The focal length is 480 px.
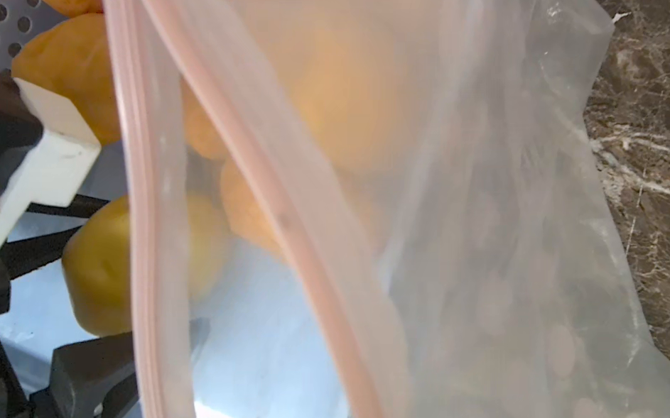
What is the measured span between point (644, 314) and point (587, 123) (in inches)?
4.16

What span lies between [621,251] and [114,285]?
272mm

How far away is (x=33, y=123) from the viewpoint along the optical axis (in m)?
0.157

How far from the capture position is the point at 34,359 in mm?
312

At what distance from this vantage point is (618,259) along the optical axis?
0.828 ft

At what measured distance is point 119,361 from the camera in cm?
20.1

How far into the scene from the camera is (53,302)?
0.310m

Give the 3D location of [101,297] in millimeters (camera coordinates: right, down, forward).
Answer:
(-115, 41, 256)

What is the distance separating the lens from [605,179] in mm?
255

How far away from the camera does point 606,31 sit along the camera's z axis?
0.257 meters

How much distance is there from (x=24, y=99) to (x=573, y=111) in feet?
0.831

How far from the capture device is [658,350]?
0.813 ft

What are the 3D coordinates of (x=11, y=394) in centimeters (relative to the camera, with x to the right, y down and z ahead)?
(-11.8, 6.4, 19.3)
